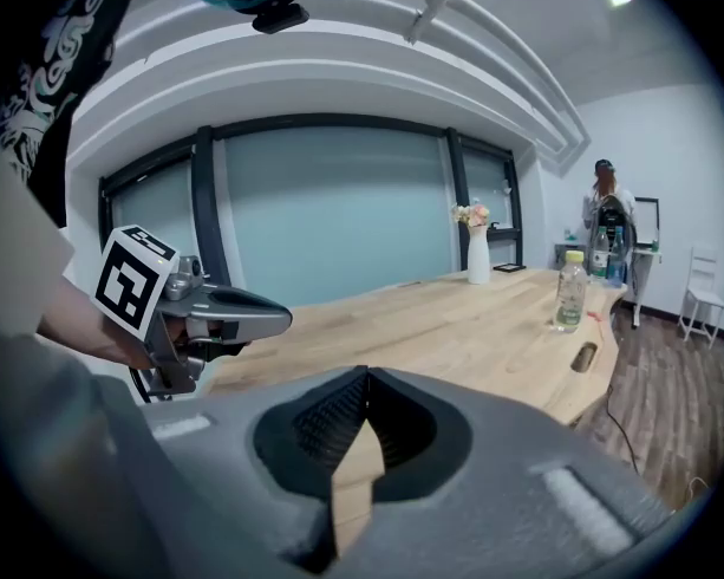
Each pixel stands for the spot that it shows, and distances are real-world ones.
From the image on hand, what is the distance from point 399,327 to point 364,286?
30.05 inches

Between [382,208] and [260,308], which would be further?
[382,208]

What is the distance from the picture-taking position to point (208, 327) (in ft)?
0.427

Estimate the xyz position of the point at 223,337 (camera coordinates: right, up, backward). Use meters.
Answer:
(-0.128, -0.045, -0.140)

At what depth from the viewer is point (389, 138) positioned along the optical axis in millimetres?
1024

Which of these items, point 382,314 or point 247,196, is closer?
point 382,314

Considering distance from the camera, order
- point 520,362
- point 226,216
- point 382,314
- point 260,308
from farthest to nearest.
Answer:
point 226,216, point 382,314, point 520,362, point 260,308

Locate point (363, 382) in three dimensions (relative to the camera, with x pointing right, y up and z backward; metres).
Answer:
(0.001, -0.054, -0.098)

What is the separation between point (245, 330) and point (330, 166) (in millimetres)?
1151

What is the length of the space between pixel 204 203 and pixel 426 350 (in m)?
1.212

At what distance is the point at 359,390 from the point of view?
0.311 feet

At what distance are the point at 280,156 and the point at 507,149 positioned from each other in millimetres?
2207

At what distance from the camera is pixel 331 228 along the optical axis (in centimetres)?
106.0

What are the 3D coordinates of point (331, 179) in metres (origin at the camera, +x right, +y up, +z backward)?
(-0.192, 0.683, -0.990)

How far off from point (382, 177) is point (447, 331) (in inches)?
42.89

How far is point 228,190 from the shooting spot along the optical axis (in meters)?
0.832

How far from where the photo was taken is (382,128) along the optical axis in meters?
0.977

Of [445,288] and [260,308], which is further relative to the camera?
[445,288]

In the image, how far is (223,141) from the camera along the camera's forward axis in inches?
28.82

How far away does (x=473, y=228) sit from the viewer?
0.625 meters

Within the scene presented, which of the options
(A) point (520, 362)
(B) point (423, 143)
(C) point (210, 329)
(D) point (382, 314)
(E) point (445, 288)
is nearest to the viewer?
(C) point (210, 329)

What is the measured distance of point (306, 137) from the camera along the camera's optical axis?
0.880m

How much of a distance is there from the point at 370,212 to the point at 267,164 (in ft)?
2.328
